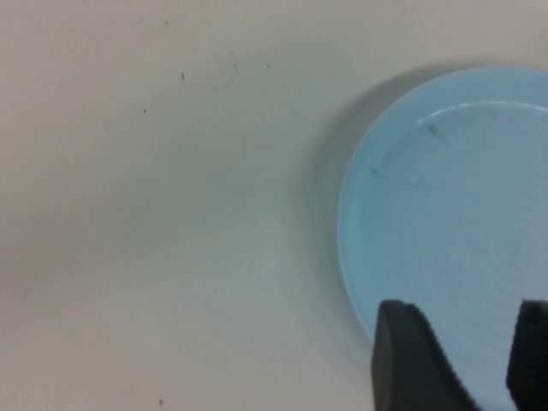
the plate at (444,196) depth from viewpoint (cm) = 28.0
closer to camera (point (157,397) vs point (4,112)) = point (157,397)
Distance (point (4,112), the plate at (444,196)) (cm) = 24.2
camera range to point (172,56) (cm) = 30.0
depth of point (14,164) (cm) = 27.4
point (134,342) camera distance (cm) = 24.7
